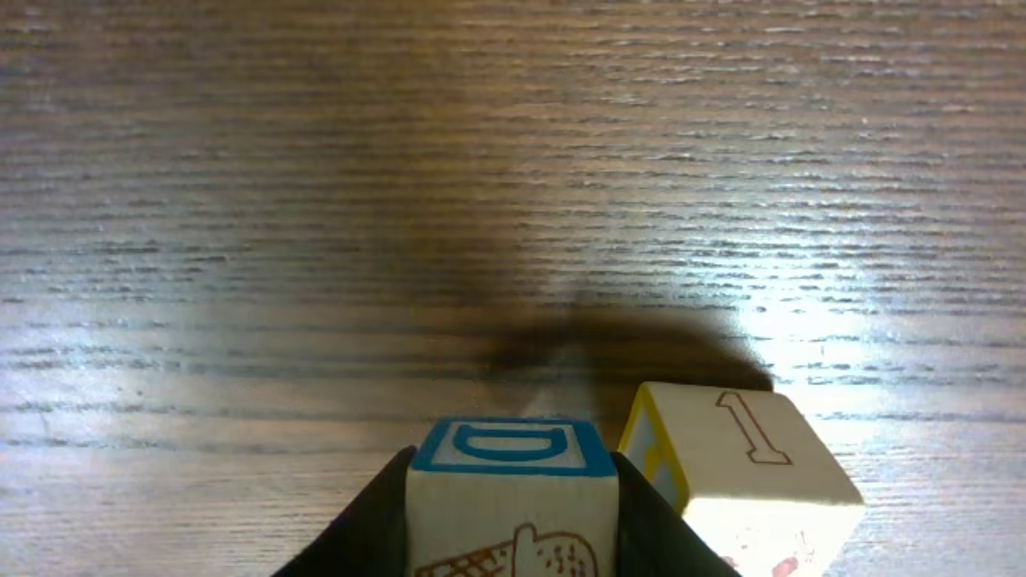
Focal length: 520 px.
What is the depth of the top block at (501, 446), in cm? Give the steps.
True size ≈ 2.9 cm
Endpoints: (424, 444), (604, 449)
Apparent size = √((604 − 424)² + (449 − 444)²) = 180 px
Depth = focal length × true size / apparent size = 520 × 2.9 / 180 = 8.4 cm
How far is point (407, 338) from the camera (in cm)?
10.1
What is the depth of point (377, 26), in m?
0.076
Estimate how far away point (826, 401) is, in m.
0.114
